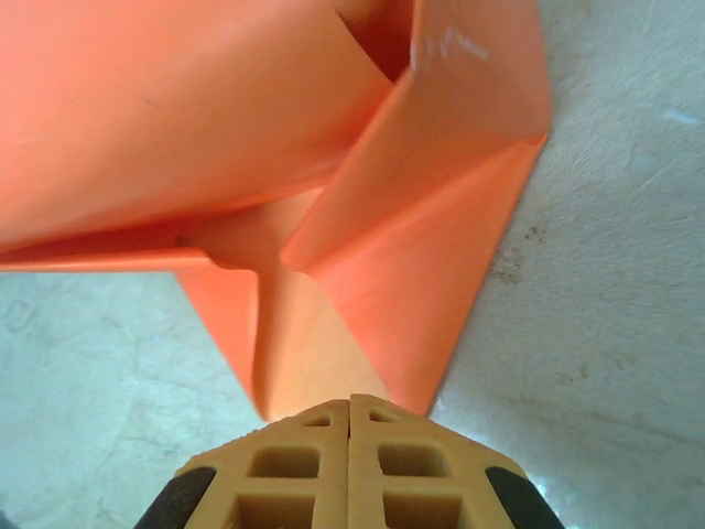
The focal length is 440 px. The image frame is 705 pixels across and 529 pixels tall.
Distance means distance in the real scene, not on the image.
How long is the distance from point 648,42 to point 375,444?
0.096 meters

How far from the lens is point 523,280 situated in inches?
4.03

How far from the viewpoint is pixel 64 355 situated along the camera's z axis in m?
0.237

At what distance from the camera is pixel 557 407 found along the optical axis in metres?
0.098

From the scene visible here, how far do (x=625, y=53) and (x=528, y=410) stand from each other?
81mm

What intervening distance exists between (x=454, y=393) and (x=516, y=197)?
52 mm

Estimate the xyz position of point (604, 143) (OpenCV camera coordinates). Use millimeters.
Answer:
(55, -25, 93)

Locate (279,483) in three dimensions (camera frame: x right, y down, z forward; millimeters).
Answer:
(-10, 31, 60)

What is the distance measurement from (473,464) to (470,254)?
54mm

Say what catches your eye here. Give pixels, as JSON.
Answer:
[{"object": "paper", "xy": [220, 122]}]

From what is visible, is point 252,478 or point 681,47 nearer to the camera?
point 252,478

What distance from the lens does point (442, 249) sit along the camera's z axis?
10.9 cm

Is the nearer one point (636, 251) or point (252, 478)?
point (252, 478)

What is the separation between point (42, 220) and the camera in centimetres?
10.1

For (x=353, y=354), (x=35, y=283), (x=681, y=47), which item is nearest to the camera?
(x=681, y=47)

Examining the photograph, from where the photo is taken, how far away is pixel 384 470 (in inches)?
2.89

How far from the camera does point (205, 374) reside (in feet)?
0.554

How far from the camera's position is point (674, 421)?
8.6cm
